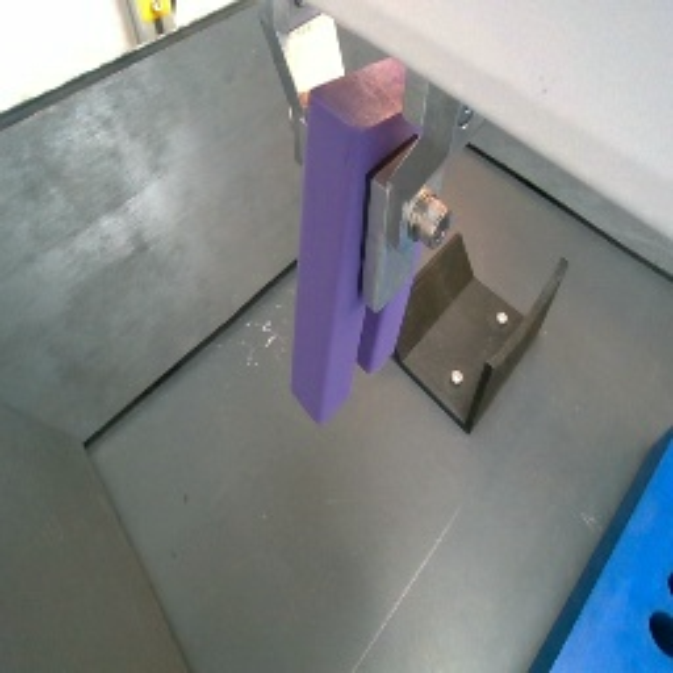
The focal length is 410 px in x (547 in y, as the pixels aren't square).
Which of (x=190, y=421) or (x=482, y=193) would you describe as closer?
(x=190, y=421)

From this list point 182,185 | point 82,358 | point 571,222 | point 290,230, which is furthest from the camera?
point 571,222

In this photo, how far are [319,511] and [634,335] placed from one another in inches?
13.20

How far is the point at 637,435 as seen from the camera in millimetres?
352

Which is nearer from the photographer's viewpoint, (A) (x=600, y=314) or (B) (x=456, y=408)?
(B) (x=456, y=408)

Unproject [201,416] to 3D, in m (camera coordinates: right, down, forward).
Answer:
(-0.116, 0.053, 0.373)

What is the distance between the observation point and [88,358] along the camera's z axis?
356 millimetres

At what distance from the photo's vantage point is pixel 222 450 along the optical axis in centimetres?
35.6

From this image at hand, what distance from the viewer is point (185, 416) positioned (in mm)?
373

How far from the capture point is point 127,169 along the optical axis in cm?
37.5

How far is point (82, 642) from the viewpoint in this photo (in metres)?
0.24

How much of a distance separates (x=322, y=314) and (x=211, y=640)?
228mm

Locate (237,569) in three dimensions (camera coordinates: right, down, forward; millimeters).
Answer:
(-68, 130, 309)

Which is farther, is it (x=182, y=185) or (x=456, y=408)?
(x=182, y=185)

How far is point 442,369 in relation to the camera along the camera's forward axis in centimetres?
38.1

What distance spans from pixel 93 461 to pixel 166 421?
65 millimetres

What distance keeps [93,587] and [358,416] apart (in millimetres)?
220

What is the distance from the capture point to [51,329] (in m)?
0.34

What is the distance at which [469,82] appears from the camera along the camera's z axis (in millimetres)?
69

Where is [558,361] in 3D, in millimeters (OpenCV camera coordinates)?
(219, 16, 390)

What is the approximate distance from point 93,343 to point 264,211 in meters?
0.19

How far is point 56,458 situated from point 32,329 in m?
0.08

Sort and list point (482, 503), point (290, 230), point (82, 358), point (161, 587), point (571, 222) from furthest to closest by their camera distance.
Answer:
point (571, 222) > point (290, 230) > point (82, 358) > point (482, 503) > point (161, 587)
